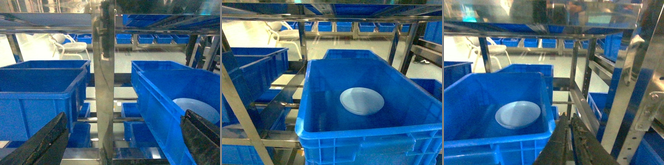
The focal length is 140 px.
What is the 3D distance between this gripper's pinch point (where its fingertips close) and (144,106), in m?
0.45

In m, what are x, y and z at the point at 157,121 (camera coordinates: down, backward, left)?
(0.111, -0.429, -0.137)

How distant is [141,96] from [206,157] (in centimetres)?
49.9

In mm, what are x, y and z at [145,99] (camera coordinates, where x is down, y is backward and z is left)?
(51, -520, -123)

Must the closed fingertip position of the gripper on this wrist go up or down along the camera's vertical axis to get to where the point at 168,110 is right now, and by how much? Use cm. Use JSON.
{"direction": "down", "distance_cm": 4.1}

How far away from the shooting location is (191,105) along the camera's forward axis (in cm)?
58.4

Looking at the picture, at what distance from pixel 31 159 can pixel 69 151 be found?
40.8 cm

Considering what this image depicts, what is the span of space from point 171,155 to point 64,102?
1.062ft

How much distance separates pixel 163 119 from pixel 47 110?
0.33 meters

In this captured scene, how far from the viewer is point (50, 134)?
0.267ft

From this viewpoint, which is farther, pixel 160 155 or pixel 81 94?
pixel 81 94

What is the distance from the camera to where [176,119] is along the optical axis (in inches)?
12.75

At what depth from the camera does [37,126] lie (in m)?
0.42

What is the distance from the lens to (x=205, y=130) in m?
0.08

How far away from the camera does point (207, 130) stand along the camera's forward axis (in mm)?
80

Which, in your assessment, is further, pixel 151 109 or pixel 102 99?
pixel 151 109

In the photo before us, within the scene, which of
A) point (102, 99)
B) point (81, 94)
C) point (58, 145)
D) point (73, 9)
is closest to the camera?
point (58, 145)

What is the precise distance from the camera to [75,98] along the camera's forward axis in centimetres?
50.3

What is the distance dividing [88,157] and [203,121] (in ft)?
1.32

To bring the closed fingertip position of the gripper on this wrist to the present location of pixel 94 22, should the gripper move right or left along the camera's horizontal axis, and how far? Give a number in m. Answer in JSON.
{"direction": "left", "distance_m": 0.037}

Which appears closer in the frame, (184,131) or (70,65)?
(184,131)

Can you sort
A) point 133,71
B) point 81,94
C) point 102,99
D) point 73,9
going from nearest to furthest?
point 73,9
point 102,99
point 81,94
point 133,71

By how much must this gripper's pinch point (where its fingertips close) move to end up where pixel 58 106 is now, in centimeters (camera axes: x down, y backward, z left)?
(3.7, -30.3, 16.7)

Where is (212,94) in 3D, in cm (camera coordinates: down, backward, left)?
(3.9, -61.4, -43.8)

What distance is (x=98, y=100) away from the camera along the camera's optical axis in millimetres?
287

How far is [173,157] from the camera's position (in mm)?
351
